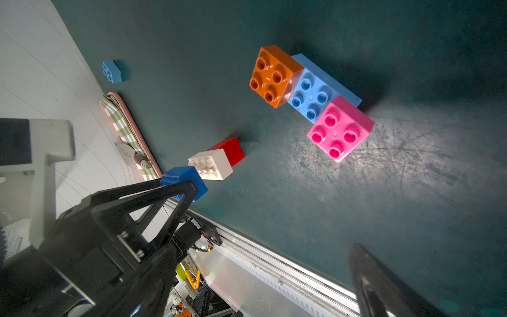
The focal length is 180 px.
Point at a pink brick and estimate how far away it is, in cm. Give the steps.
Pixel: (342, 128)
Opposite edges: (321, 115), (358, 144)
Apparent size = √((358 - 321)² + (144 - 115)²) = 47 px
True size ≈ 3.1 cm
Distance from the camera = focal length · true size / apparent size = 180 · 3.1 / 47 = 11.9 cm
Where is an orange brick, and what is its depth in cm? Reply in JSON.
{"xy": [277, 70], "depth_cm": 12.9}
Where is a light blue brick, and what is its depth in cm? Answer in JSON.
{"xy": [317, 89], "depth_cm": 14.1}
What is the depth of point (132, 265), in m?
0.133
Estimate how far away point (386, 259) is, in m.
0.191
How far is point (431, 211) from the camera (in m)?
0.146
